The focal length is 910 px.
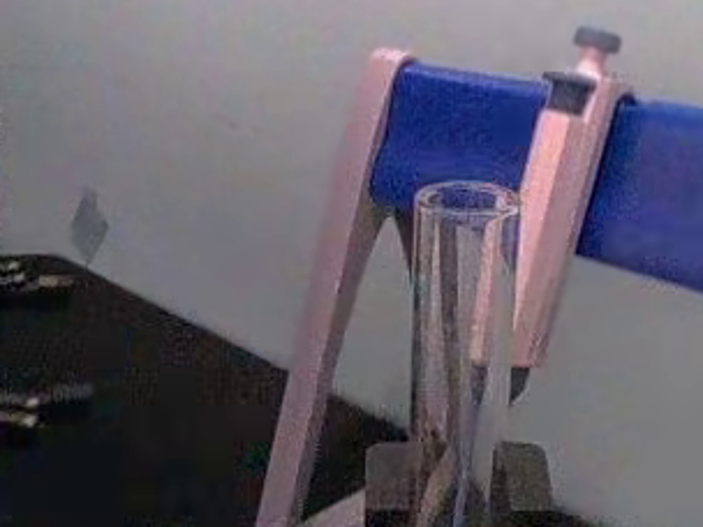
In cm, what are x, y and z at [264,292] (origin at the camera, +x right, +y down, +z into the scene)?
(-6.7, 2.2, 73.0)

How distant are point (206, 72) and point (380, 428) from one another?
0.310 m

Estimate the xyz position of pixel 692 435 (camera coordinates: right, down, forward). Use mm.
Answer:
(182, 92, 483)

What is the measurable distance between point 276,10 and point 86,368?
30.6 cm

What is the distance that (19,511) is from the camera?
1.779 feet

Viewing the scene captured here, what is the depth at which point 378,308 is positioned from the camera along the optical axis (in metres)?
0.640

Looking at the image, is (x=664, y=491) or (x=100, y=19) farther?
(x=100, y=19)

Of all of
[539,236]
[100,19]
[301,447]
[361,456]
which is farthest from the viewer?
[100,19]

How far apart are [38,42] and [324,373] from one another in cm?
60.6

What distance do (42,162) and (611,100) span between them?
0.732m

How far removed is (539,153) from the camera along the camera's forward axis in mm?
346

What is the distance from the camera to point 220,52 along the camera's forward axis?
0.706 metres

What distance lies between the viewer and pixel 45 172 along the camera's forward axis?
3.106 feet

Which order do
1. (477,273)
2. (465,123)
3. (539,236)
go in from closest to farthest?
(477,273) → (539,236) → (465,123)

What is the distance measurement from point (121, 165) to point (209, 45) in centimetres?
18.1

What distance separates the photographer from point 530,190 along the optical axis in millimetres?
349

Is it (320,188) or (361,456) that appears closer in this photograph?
(361,456)

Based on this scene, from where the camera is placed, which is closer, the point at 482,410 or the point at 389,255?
the point at 482,410

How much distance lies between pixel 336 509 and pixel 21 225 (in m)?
0.619

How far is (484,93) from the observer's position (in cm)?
40.4

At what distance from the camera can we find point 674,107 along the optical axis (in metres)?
0.345

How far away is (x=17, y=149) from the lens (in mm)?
978

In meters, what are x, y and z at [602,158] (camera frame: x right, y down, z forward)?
(0.101, -0.042, 0.359)
